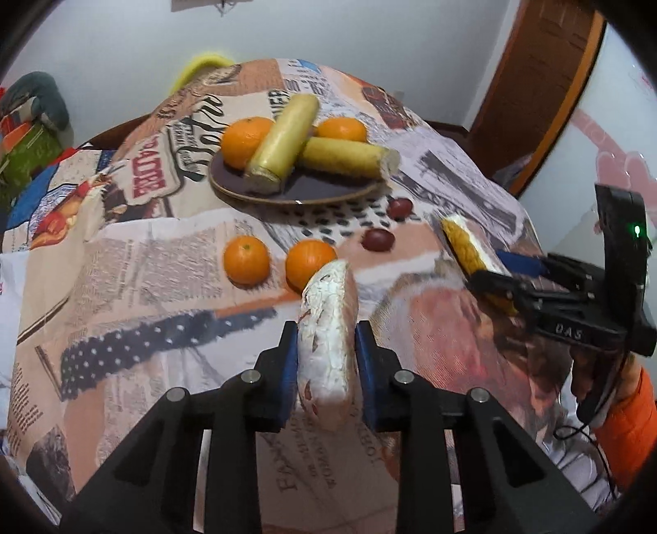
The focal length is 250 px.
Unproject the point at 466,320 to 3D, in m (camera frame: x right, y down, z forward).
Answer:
(0.105, 0.043, 0.171)

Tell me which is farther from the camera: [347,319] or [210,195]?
[210,195]

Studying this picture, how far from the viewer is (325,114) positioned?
400mm

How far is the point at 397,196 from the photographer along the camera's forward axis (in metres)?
0.249

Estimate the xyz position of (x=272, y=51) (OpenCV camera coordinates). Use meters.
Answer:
(-0.309, -1.157, 0.974)

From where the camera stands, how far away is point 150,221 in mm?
180

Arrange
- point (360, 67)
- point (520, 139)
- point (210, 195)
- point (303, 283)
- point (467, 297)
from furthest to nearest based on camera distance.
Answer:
point (520, 139), point (360, 67), point (210, 195), point (467, 297), point (303, 283)

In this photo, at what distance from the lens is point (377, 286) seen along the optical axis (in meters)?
0.183

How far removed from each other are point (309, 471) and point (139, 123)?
935 mm

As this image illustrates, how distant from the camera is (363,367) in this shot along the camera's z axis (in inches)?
3.48

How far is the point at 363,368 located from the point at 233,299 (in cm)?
10.7

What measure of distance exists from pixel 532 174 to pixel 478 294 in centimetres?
129.2

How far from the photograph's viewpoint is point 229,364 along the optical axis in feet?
0.434

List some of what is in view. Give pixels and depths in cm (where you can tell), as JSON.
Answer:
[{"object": "dark plate", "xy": [312, 191], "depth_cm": 23.3}, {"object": "wooden door", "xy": [534, 82]}, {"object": "peeled pomelo wedge", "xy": [329, 341], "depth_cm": 10.1}]

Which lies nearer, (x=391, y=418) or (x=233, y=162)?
(x=391, y=418)

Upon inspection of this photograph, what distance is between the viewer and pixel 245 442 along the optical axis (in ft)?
0.159

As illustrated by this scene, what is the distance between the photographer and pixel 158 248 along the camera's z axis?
171 mm

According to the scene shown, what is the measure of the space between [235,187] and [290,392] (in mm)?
190
